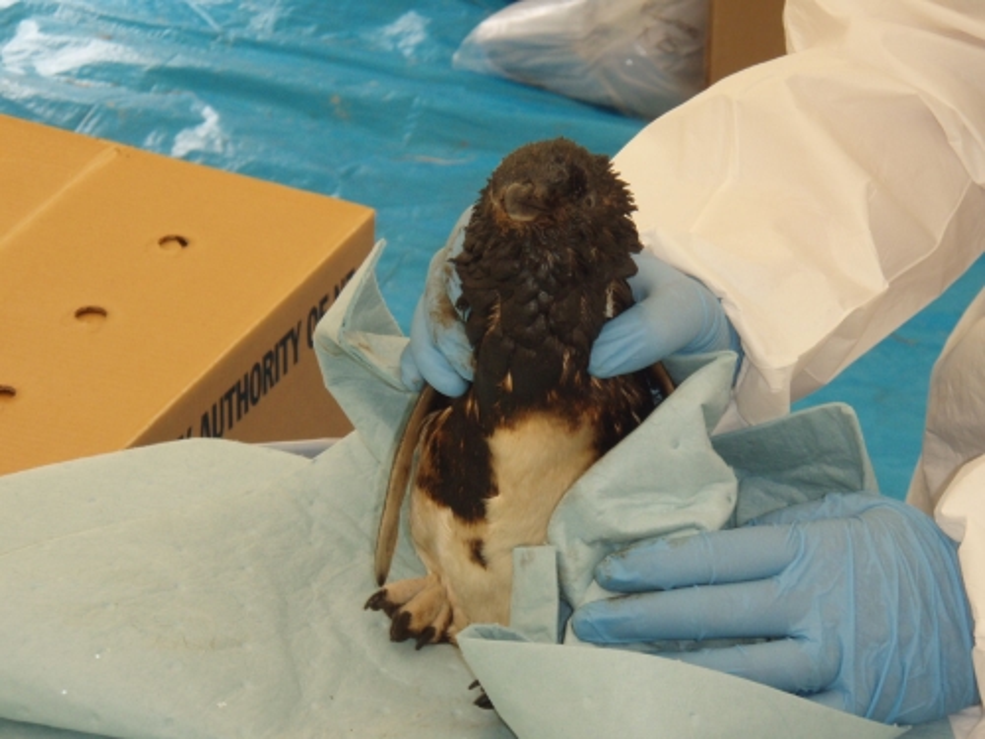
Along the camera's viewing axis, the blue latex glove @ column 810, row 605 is 0.928 meters out.
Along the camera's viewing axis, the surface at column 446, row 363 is 0.975 meters out.
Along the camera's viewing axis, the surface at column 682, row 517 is 0.939 meters out.
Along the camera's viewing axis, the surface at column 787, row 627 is 0.930 meters out.
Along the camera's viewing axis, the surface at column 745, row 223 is 1.105 meters out.
